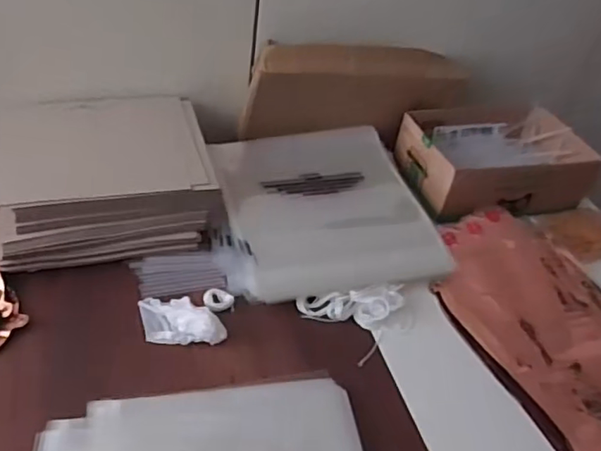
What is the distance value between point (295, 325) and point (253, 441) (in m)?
0.133

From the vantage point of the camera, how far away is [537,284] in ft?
1.921

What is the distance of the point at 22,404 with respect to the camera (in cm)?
42.1

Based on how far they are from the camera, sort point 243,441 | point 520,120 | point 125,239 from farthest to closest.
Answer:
point 520,120, point 125,239, point 243,441

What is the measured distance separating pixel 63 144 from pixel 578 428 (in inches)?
21.09

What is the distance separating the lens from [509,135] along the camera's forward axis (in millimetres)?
740

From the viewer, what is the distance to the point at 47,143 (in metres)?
0.555

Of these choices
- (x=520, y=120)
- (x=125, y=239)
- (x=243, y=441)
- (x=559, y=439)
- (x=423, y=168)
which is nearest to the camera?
(x=243, y=441)

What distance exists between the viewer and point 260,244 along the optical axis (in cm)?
56.5

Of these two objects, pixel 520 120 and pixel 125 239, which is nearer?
pixel 125 239

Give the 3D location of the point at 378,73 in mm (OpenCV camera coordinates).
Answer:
(84, -167, 640)

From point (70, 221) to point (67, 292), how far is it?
0.068 m

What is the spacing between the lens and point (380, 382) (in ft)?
1.609

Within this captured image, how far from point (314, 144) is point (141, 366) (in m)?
0.340

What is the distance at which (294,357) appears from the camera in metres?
0.500

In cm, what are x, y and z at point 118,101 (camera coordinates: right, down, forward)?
(-20.6, -14.1, 62.2)

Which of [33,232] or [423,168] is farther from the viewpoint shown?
[423,168]

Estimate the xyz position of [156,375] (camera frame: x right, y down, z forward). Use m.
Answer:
(-0.122, 0.127, 0.463)

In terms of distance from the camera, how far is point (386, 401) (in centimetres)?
47.7

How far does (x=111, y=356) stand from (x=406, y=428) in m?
0.251

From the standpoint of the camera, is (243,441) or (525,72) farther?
(525,72)

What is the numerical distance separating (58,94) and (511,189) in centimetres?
51.3

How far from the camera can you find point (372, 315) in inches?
21.01
